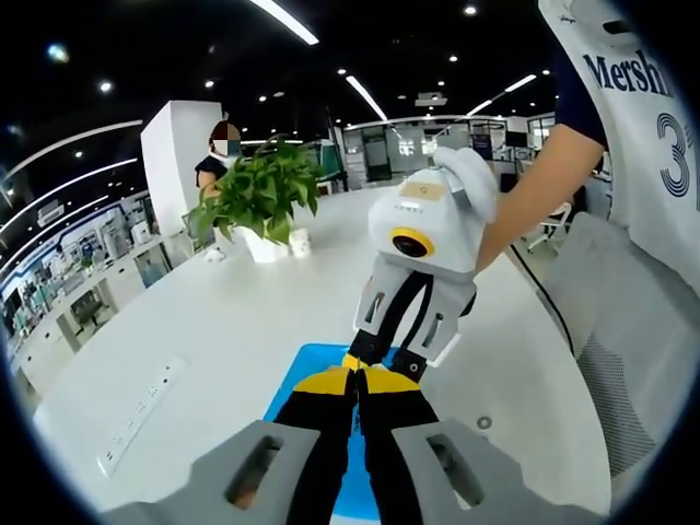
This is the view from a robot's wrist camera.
Question: Is it the case that point column 459, row 170 is closer to the camera than point column 294, row 273? True or false?
Answer: True.

Question: Estimate the distance that separates point column 184, row 303 and point column 294, row 273. (Unit: mm)
Answer: 325 mm.

Question: Checking: how far is point column 444, row 264 from my camera right now? (Unit: mm)
Answer: 140 mm.

Question: how far away is point column 255, row 378 from the camera in this shot
(Unit: mm)
Answer: 263 mm.

Question: Checking: how far is point column 465, row 203 from my camera right now? (Unit: mm)
Answer: 125 mm.

